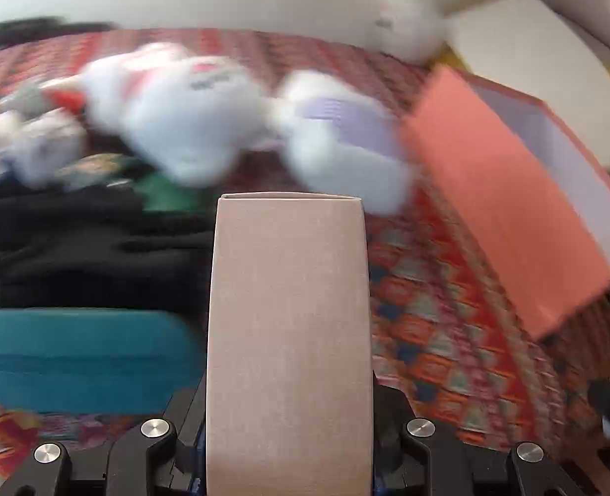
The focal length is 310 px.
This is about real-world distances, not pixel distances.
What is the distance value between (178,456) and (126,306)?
18.1 centimetres

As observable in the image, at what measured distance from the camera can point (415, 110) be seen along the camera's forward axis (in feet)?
1.414

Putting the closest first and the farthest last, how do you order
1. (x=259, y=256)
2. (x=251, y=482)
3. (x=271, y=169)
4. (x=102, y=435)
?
1. (x=251, y=482)
2. (x=259, y=256)
3. (x=102, y=435)
4. (x=271, y=169)

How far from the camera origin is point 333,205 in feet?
0.299

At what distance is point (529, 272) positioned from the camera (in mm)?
302

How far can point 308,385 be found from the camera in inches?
2.83

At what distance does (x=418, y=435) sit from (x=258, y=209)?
7.8 centimetres

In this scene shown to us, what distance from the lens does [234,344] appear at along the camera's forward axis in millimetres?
75

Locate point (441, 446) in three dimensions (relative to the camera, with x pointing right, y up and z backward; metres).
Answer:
(0.036, -0.050, -0.062)

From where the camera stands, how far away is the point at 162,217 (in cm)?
23.8

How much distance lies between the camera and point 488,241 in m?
0.355

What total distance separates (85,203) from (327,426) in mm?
266

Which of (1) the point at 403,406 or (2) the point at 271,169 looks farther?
(2) the point at 271,169

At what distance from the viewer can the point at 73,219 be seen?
0.216 meters

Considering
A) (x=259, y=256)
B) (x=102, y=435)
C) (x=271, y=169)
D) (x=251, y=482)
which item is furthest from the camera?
(x=271, y=169)

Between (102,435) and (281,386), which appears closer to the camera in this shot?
(281,386)

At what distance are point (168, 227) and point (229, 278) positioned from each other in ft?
0.592

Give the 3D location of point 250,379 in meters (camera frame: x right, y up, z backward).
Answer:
(-0.013, -0.033, -0.072)

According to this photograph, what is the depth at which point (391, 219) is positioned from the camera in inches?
15.29

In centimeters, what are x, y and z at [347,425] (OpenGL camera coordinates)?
(1.1, -4.4, -6.8)

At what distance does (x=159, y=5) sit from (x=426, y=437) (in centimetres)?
83.9

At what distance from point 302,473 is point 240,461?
1.6cm

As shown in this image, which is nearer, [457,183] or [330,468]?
[330,468]
